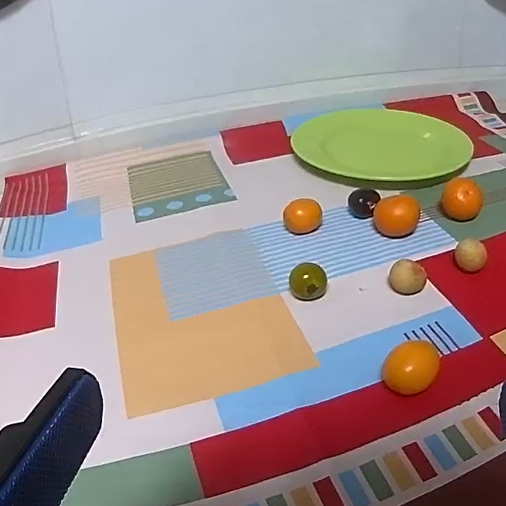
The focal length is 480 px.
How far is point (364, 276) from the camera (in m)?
0.38
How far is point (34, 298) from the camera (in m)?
0.36
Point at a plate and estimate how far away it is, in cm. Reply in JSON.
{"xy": [383, 143], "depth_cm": 59.7}
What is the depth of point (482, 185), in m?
0.51
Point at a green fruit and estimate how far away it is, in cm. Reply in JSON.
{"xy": [308, 282], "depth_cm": 34.8}
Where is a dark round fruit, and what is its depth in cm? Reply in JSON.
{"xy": [361, 200], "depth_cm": 44.3}
